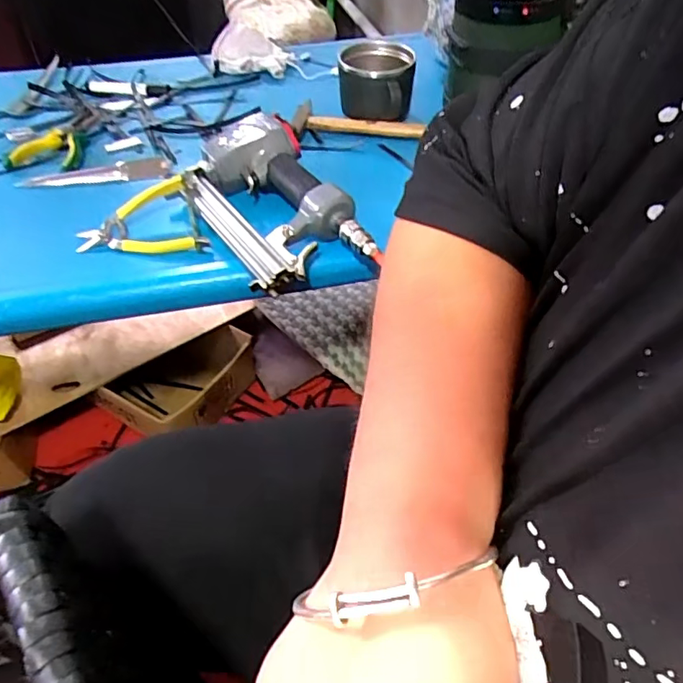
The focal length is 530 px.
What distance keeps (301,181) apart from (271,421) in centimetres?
28.7

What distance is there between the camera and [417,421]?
0.653 ft

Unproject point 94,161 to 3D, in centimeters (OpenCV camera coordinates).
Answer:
(-33.3, -24.2, 72.1)

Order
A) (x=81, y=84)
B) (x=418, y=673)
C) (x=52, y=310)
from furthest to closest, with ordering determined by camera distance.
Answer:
(x=81, y=84) → (x=52, y=310) → (x=418, y=673)

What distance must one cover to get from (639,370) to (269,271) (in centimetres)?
39.4

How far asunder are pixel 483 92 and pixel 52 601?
310 mm

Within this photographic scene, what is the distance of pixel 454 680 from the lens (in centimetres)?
15.0

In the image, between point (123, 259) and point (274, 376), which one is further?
point (274, 376)

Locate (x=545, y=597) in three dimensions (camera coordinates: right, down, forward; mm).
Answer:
(60, 76, 157)

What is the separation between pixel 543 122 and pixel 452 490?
0.515ft

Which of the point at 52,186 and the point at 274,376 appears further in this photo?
the point at 274,376

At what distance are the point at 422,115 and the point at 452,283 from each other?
68.2cm

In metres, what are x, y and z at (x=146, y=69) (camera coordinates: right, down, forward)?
(-0.333, -0.465, 0.914)

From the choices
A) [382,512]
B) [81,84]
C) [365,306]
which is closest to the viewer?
[382,512]

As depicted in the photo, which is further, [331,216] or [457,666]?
[331,216]

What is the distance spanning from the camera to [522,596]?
0.17 metres

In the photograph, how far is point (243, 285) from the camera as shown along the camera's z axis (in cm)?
55.7

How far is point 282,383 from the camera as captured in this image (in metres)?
1.06

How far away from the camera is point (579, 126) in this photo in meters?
0.21

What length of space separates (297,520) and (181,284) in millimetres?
290

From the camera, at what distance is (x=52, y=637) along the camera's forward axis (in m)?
0.21

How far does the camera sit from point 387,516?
18.1 centimetres

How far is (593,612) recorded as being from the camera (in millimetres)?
145
